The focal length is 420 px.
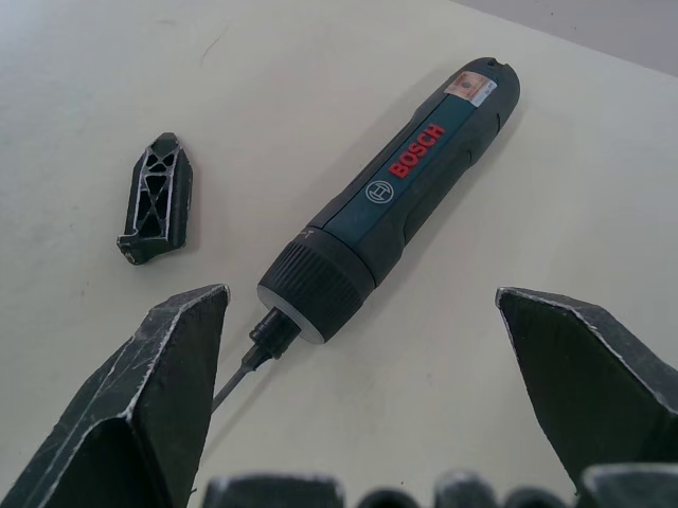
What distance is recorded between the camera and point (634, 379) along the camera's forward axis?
61mm

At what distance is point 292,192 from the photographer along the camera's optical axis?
0.650 ft

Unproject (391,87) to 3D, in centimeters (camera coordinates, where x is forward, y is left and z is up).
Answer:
(23.0, -2.9, 9.1)

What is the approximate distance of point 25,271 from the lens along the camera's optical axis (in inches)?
7.02

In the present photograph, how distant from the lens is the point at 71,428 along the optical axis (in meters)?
0.056

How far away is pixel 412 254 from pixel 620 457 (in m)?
0.125

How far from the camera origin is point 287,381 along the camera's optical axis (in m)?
0.160

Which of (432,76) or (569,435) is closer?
(569,435)

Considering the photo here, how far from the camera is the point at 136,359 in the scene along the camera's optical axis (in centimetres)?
6.5

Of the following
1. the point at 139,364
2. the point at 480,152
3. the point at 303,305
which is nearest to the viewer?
the point at 139,364

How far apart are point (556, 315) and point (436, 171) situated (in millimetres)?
112

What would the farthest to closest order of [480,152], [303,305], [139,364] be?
[480,152]
[303,305]
[139,364]

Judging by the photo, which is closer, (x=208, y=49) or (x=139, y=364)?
(x=139, y=364)

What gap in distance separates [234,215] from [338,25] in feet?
0.472

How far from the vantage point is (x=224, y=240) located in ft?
0.610

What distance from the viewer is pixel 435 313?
0.565 feet

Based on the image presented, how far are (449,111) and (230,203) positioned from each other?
110 millimetres

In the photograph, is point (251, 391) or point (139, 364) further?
point (251, 391)

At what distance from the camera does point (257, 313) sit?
17.2cm

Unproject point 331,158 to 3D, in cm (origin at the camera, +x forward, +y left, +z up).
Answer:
(20.8, 0.4, 4.6)

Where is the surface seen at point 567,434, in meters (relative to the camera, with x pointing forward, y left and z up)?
(0.077, -0.043, -0.034)

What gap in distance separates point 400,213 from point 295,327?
0.063m

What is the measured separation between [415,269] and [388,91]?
0.107m
